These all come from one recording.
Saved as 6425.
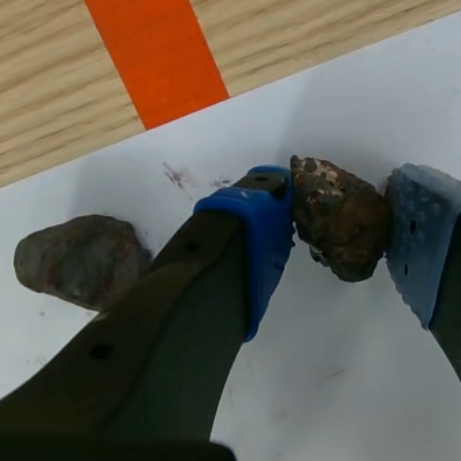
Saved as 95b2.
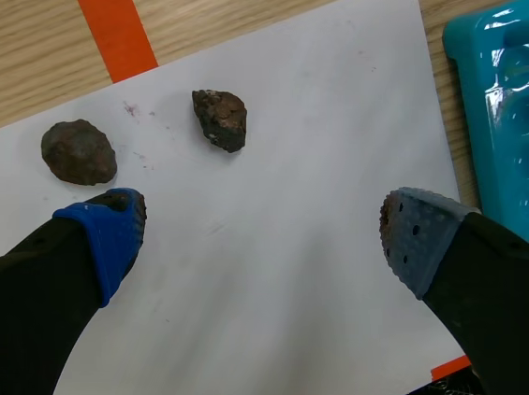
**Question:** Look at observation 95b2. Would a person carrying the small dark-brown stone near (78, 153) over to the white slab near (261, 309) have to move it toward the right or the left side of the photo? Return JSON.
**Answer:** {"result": "right"}

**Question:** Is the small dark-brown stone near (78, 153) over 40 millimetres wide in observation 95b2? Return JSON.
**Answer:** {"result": false}

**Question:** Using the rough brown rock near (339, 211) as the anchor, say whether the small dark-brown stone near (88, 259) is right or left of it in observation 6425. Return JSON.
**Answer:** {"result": "left"}

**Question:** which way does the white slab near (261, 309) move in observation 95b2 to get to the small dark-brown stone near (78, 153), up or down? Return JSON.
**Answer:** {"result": "up"}

